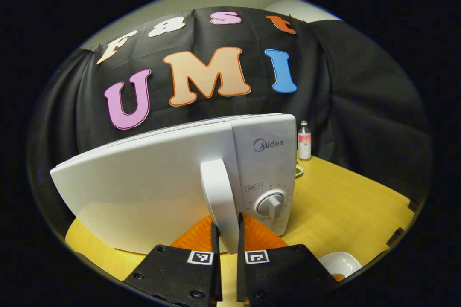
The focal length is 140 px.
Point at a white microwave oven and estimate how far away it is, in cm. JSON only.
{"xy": [149, 187], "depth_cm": 12.4}
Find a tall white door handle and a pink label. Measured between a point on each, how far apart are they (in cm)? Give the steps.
Tall white door handle: at (219, 191), depth ≈ 10.2 cm
Pink label: at (304, 145), depth ≈ 48.8 cm
Gap in the image plane ≈ 31.9 cm
Depth gap = 48.8 − 10.2 = 38.6 cm
Straight-line distance = √(gap in the image plane² + depth gap²) = √(31.9² + 38.6²) = 50.1 cm
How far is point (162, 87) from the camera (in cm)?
48.3
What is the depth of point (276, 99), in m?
0.58
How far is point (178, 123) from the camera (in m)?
0.55
